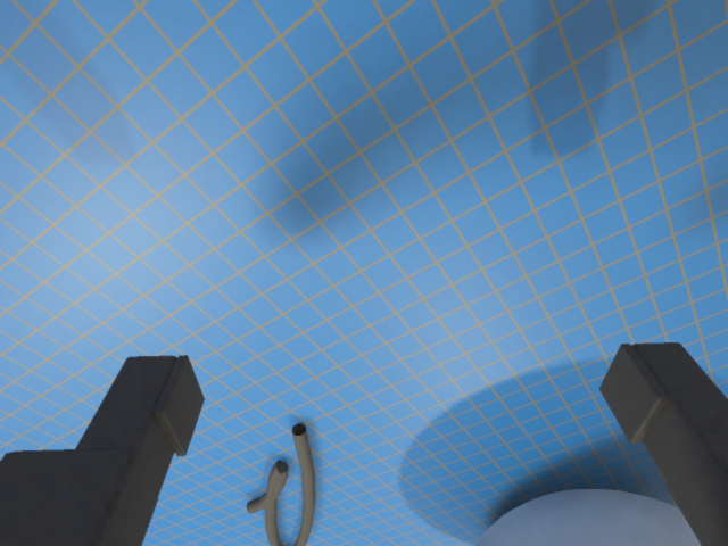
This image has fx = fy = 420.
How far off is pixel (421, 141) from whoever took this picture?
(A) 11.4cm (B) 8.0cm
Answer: A
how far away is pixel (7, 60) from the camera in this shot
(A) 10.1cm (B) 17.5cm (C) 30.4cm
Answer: A
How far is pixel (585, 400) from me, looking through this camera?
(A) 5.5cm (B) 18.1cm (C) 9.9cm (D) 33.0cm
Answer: B
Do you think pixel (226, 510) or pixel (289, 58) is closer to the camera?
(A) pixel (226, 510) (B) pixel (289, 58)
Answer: B
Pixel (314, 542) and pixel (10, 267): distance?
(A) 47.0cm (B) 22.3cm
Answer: B
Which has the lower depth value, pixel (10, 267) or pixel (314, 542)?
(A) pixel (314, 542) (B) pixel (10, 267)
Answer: B
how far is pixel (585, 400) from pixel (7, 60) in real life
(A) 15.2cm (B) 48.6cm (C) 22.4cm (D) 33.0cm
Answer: C
